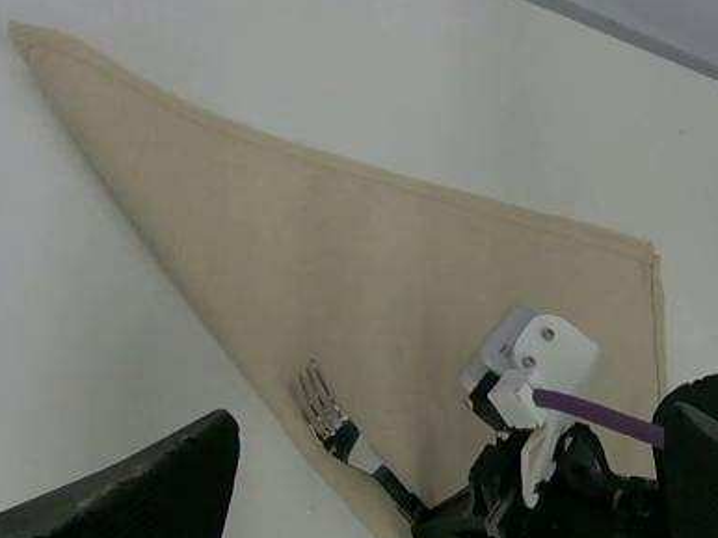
<question>Relative to my fingertips, how far to the side is the cloth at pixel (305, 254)?
Options: 3 inches right | 3 inches left</question>
<answer>3 inches left</answer>
<question>Determine the axial distance between the fingertips and the cloth.
Options: 9 inches | 6 inches</question>
<answer>9 inches</answer>
